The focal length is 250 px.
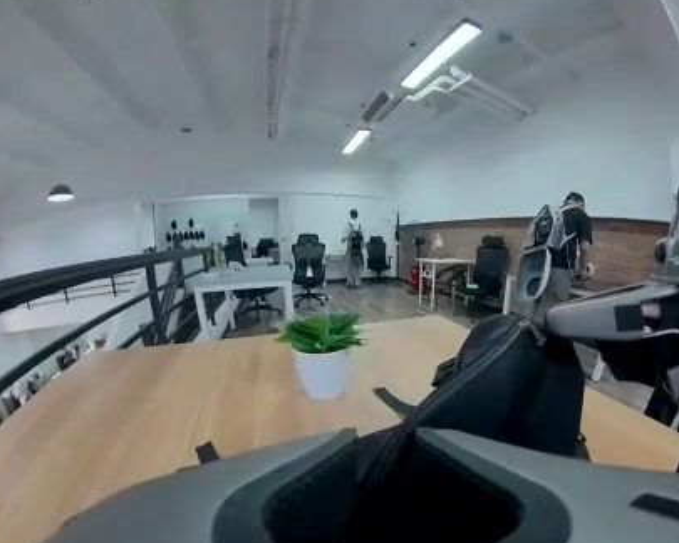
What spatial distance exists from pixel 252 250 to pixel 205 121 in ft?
9.650

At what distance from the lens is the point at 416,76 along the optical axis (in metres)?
2.356

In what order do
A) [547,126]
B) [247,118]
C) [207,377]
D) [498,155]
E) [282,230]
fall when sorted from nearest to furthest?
[207,377] < [547,126] < [498,155] < [247,118] < [282,230]

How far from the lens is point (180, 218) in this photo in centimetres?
567.6

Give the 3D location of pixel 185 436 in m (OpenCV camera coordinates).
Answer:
(-0.243, 0.236, 0.314)

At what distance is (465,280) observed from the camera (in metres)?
3.533

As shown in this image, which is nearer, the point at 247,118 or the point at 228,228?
the point at 247,118

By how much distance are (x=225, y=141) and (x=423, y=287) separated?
522.4cm

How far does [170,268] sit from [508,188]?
6.029 meters

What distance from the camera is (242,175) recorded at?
5.604 meters

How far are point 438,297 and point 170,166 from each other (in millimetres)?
6203

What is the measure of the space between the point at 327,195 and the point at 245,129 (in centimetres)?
229.7

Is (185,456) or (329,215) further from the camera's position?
(329,215)

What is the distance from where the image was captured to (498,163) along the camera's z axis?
298.1cm

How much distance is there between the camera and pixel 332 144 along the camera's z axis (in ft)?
18.678

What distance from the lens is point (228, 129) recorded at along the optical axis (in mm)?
5222

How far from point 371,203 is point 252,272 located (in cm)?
395.9

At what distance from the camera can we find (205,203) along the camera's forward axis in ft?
18.733

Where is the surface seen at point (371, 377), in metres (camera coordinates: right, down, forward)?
(0.059, 0.210, 0.469)

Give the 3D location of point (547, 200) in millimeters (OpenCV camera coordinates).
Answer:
(2365, -930, 2349)

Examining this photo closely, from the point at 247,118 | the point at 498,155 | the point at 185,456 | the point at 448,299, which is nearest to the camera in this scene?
the point at 185,456

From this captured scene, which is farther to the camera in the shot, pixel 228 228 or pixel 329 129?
pixel 228 228

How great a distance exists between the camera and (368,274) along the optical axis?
5686 mm
